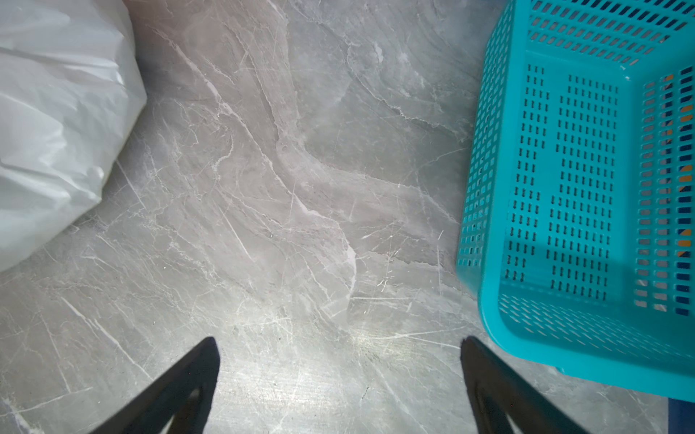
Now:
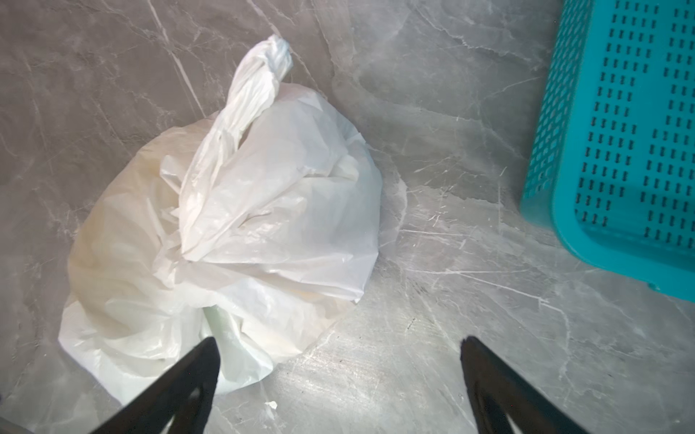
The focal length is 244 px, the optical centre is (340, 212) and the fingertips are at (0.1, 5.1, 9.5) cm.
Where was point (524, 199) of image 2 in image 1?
[459, 261]
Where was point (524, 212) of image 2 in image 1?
[459, 273]
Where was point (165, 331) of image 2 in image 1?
out of view
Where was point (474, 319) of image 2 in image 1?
[423, 379]
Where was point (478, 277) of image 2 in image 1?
[424, 338]
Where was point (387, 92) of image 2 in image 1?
[332, 158]
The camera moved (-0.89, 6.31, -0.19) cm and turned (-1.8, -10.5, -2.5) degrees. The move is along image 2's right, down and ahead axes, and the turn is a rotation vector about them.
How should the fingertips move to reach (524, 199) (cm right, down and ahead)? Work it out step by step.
Match in image 1: (459, 261)
Lens distortion: small
Without the rotation = (459, 261) rotated by (1.8, 10.5, 2.5) degrees = (517, 265)
Disparity in y = 265 - 199 = 66 px
Pixels from centre = 265 - 212 = 53 px
Depth = (focal length * move down - pixels from centre * move ahead) / disparity = (244 * 6.31 - 53 * (-0.19)) / 66 = (1539.64 - (-10.07)) / 66 = 1549.71 / 66 = 23.5 cm
Right of the camera = (x - centre x) * depth / focal length = (524 - 340) * 23.5 / 244 = 17.7 cm
Down from the camera = (y - centre y) * depth / focal length = (199 - 212) * 23.5 / 244 = -1.3 cm
Offset = (right, down, depth) - fingertips = (17.7, -1.3, 23.5) - (0.1, 5.1, 9.5) = (17.6, -6.4, 14.0) cm
Would closing now pinch that exact spot? no
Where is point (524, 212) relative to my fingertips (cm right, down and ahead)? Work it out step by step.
Match in image 1: (459, 273)
Lens distortion: small
Without the rotation = (459, 273) rotated by (1.8, 10.5, 2.5) degrees = (516, 278)
Disparity in y = 278 - 212 = 66 px
Pixels from centre = 278 - 212 = 66 px
Depth = (focal length * move down - pixels from centre * move ahead) / disparity = (244 * 6.31 - 66 * (-0.19)) / 66 = (1539.64 - (-12.54)) / 66 = 1552.18 / 66 = 23.5 cm
Right of the camera = (x - centre x) * depth / focal length = (524 - 340) * 23.5 / 244 = 17.7 cm
Down from the camera = (y - centre y) * depth / focal length = (212 - 212) * 23.5 / 244 = 0.0 cm
Offset = (right, down, depth) - fingertips = (17.7, 0.0, 23.5) - (0.1, 5.1, 9.5) = (17.6, -5.1, 14.0) cm
Would closing now pinch that exact spot? no
